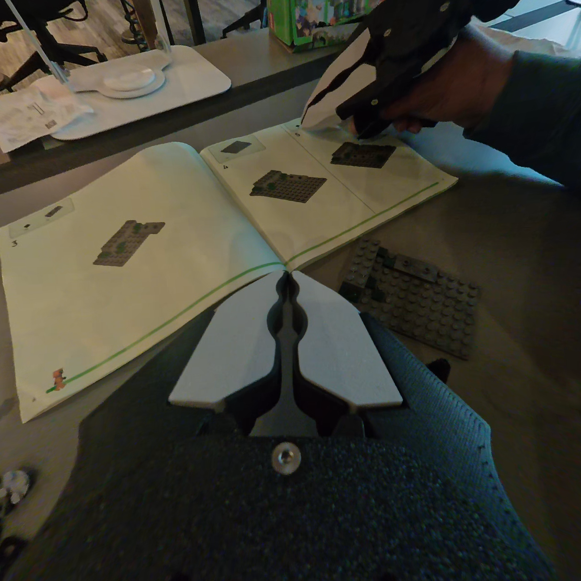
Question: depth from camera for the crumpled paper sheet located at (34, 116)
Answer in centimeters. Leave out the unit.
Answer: 27.8

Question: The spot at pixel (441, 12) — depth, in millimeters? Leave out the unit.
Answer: 171

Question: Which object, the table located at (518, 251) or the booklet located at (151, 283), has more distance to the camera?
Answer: table

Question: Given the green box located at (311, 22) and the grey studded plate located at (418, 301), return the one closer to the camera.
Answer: grey studded plate

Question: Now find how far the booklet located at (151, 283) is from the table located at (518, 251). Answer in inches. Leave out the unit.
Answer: 11.8

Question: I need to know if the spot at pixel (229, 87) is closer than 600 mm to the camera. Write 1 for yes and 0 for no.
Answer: 1

